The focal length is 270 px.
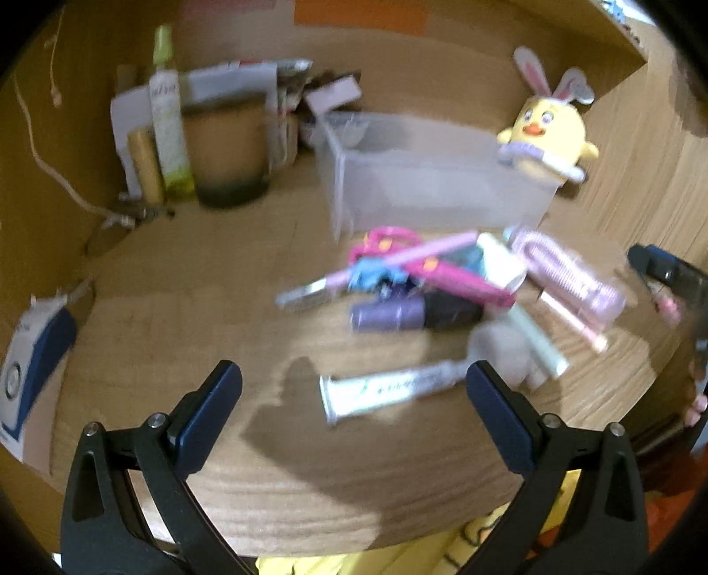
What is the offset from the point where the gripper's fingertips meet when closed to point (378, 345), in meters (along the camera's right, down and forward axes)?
(0.015, 0.001, 0.032)

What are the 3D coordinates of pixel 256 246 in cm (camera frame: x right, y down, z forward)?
(-8.1, -3.4, 21.8)

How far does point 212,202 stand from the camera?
0.245m

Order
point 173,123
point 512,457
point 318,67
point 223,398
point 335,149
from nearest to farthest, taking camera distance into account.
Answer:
point 512,457, point 223,398, point 335,149, point 173,123, point 318,67

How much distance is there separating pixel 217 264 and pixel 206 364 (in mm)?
90

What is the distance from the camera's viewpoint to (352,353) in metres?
0.157

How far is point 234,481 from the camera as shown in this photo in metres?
0.099

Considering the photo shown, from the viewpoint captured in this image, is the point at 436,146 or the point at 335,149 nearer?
the point at 335,149

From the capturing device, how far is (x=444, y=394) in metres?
0.141

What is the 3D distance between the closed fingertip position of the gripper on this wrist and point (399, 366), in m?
0.037

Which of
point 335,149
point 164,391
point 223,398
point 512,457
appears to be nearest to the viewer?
point 512,457

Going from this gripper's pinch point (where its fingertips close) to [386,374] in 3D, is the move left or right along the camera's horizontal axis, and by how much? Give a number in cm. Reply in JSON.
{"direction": "right", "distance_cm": 1.9}

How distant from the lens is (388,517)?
0.093m

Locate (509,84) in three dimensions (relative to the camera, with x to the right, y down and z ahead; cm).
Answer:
(30.0, -39.0, 34.9)

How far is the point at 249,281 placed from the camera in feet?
0.626

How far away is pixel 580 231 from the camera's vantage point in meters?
0.303

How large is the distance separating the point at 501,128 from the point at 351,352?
0.538m

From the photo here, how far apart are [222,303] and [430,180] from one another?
0.185 metres

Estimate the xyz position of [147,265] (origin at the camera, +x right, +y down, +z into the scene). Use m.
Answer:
(-0.187, -0.020, 0.195)

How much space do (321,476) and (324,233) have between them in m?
0.189

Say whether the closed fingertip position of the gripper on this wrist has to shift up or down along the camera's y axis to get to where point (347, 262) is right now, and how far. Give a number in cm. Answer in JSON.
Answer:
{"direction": "up", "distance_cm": 5.4}

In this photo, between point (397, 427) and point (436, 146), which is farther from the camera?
point (436, 146)

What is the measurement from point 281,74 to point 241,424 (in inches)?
12.84

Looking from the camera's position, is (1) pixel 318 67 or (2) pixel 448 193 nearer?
(2) pixel 448 193

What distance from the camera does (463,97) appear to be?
1.233 ft

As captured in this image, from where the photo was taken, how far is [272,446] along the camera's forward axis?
11.5 centimetres

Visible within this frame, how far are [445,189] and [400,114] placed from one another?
279mm
